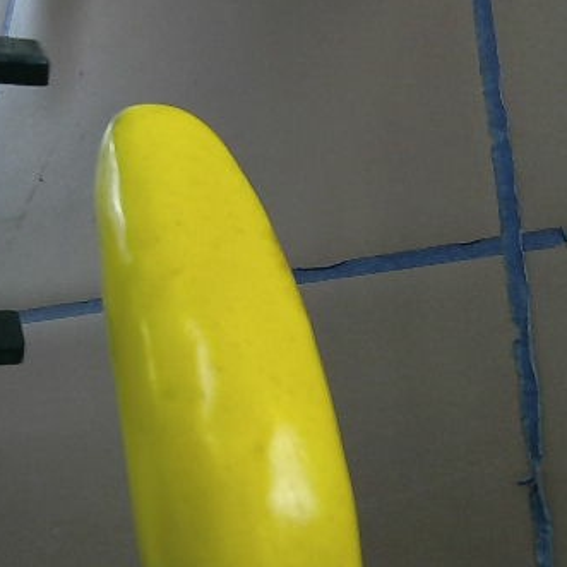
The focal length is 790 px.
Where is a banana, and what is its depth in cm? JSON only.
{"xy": [244, 506], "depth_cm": 10.9}
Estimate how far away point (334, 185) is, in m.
0.452
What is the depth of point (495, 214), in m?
0.393
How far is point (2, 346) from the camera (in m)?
0.251
